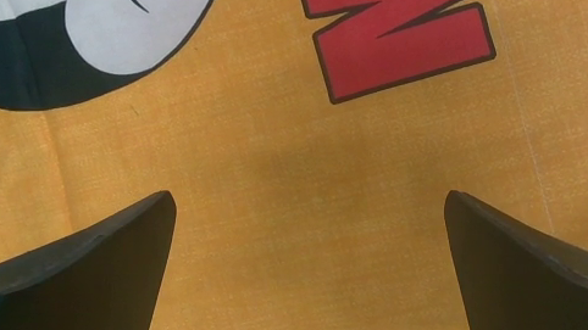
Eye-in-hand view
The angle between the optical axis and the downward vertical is 16 degrees.
